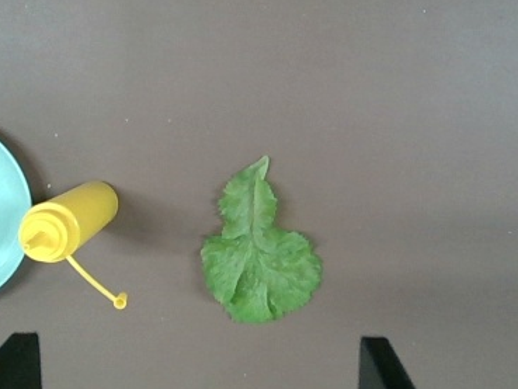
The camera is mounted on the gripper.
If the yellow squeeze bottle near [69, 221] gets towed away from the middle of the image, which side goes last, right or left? Right
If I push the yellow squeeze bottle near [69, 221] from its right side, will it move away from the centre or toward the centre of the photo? Away from the centre
